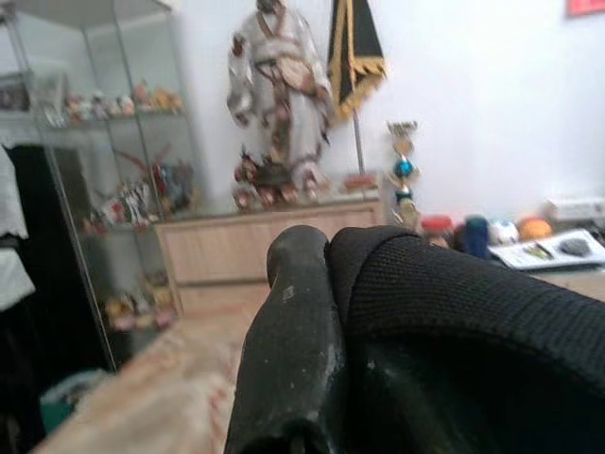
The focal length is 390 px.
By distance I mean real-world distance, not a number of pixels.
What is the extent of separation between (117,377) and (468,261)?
25.30 inches

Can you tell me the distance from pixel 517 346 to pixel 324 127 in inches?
49.49

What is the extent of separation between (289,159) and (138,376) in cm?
78.9

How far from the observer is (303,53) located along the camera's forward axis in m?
1.170

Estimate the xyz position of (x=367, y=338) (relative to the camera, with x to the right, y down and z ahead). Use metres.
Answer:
(0.010, 0.018, 0.064)

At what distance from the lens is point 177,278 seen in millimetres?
1033

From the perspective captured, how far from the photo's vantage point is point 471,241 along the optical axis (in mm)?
1031

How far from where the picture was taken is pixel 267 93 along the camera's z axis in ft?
3.875

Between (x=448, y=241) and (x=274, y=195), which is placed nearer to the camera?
(x=274, y=195)

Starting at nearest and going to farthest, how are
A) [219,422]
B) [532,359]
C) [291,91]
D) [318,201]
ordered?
1. [532,359]
2. [219,422]
3. [318,201]
4. [291,91]

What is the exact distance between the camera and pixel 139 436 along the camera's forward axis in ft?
1.495

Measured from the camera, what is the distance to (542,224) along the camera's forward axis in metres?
1.266

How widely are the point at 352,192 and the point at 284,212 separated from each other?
184mm

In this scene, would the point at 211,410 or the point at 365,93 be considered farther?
the point at 365,93

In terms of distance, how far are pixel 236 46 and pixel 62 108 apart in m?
0.648

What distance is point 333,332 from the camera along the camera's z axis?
0.062 metres

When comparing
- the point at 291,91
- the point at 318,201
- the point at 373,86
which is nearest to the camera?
the point at 318,201

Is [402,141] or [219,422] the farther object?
[402,141]

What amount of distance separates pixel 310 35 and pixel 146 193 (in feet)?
2.521

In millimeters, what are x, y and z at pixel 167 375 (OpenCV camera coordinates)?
(-207, 221, 574)

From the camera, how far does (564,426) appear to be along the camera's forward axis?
0.061 metres

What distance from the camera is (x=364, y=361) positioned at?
0.209ft

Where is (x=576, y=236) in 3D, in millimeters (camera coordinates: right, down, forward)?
(823, 32, 1180)
